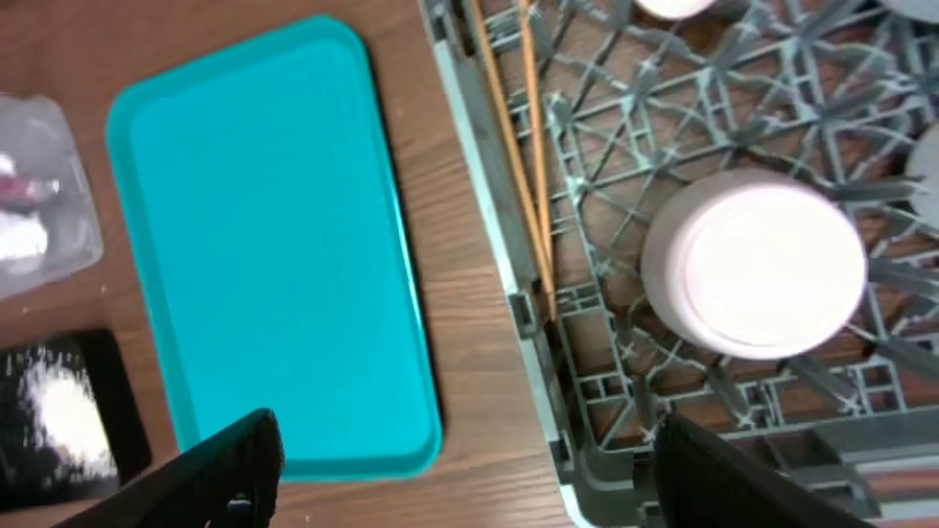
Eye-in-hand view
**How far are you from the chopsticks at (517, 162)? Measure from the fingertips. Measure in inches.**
11.0

